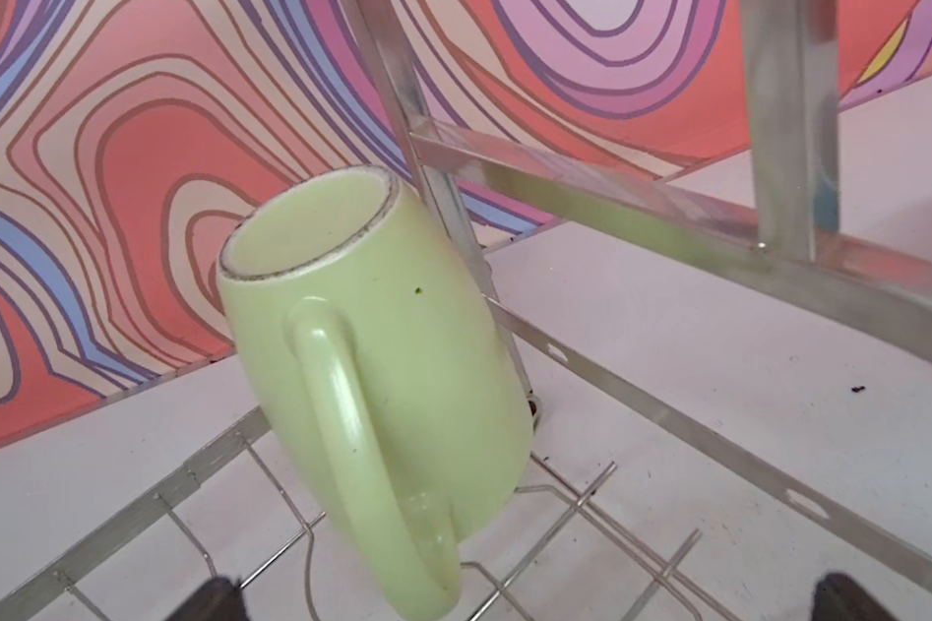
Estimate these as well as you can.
The longest measurement of the pale-green mug is around 0.118 metres.
A gripper closing on the pale-green mug needs an opening of about 0.071 metres.
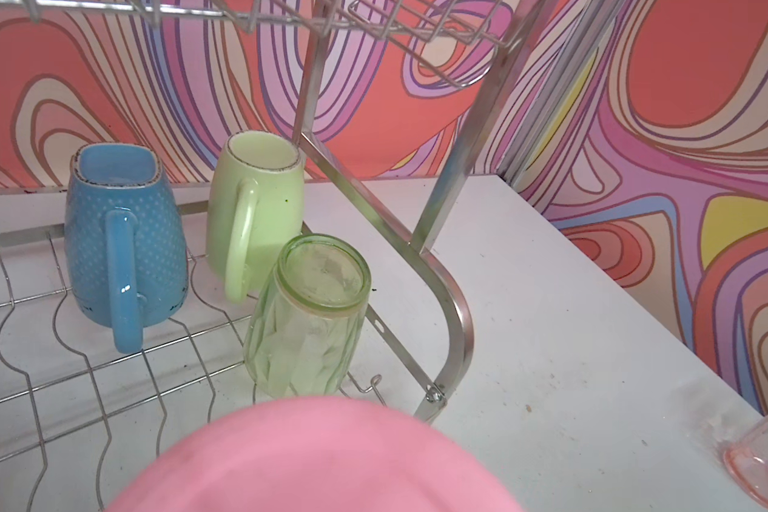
The longest measurement of the blue mug @ column 122, row 253 is around 0.126 metres.
